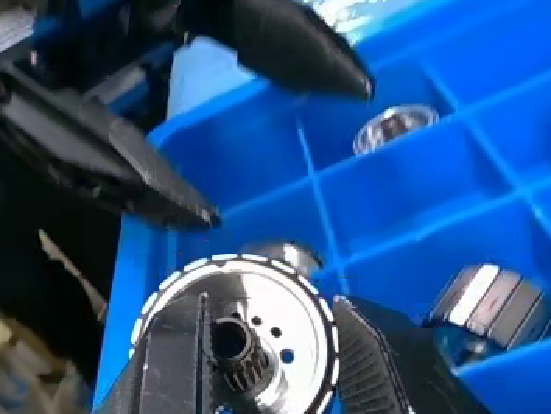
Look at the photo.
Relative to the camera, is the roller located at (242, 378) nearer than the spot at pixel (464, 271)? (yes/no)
yes

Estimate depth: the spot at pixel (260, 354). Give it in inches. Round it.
roughly 4 in

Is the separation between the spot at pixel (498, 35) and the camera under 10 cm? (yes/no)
no

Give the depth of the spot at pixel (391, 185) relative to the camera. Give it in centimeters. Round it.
roughly 22 cm

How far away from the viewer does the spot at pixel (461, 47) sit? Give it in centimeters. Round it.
roughly 25 cm

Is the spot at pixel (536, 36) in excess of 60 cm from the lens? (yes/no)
no

